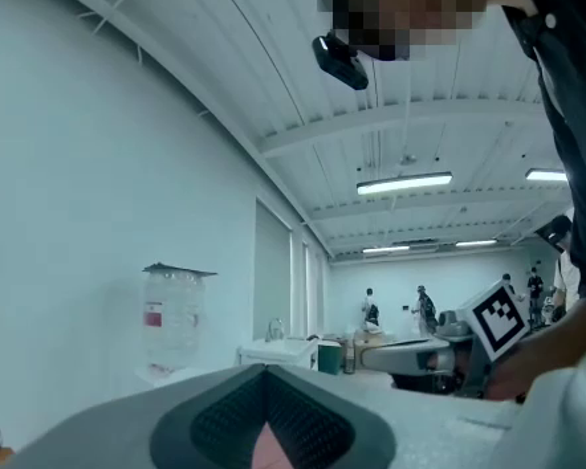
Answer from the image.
Input: Give me the range from the camera to point 300,178. (in feet) Round it.
Output: 9 ft
Input: Length of the straight line joining point 302,241 and point 300,178 in feet? Round it.
Output: 5 ft
Input: Is point 322,289 or is point 220,125 the farther one from the camera?
Output: point 322,289
